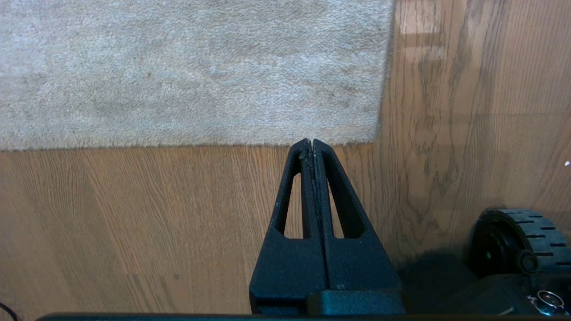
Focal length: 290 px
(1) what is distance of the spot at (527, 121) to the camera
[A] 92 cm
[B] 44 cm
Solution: B
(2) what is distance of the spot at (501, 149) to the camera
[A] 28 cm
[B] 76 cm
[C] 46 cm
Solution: C
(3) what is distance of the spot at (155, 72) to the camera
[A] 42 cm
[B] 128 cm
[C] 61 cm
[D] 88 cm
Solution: A
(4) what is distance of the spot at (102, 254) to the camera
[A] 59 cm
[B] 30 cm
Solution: A
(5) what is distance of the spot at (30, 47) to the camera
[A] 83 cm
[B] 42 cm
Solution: B
